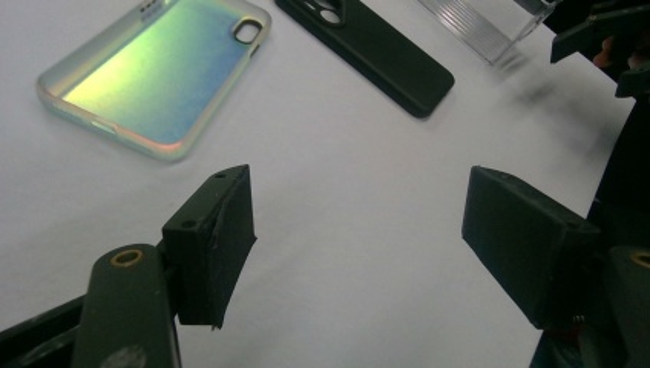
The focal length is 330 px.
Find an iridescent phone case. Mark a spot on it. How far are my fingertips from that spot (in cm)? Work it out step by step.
Where the fingertips would meet: pixel (355, 203), depth ≈ 11.2 cm
Iridescent phone case: pixel (141, 86), depth ≈ 18.6 cm
Ahead = object depth - fingertip depth = 18.6 - 11.2 = 7.4 cm
Right of the fingertips ≈ -11.3 cm
Down from the fingertips ≈ -6.1 cm
Distance = sqrt(ahead^2 + right^2 + down^2) = sqrt(7.4^2 + (-11.3)^2 + (-6.1)^2) = 14.8 cm
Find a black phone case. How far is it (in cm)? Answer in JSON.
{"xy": [371, 45], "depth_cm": 27.5}
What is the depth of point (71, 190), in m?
0.146
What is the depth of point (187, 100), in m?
0.193
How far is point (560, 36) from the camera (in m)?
0.311
